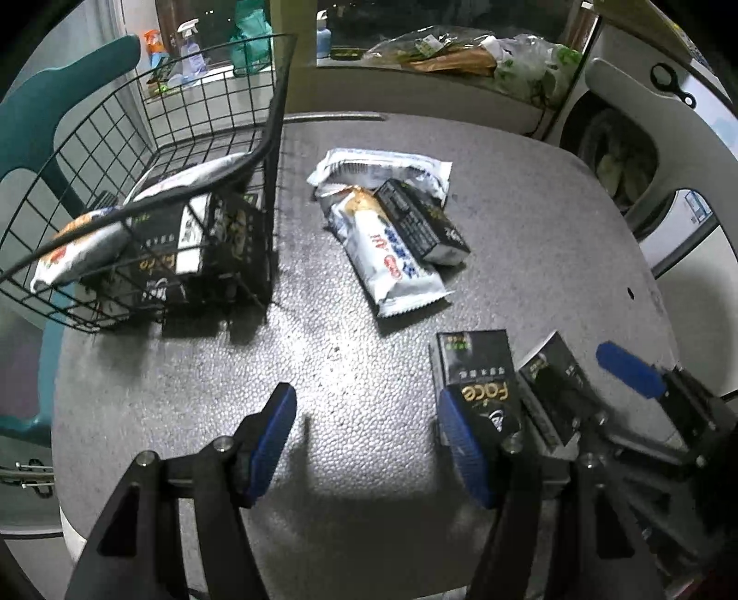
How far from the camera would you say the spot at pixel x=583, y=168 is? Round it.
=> 11 inches.
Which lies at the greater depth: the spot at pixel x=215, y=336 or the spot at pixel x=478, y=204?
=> Looks like the spot at pixel x=478, y=204.
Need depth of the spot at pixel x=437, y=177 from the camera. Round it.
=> 7 inches from the camera.
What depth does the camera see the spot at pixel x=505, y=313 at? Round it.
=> About 7 inches from the camera.
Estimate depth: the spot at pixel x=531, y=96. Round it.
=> Around 21 inches.
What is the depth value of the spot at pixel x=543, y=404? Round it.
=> Its depth is about 4 inches.
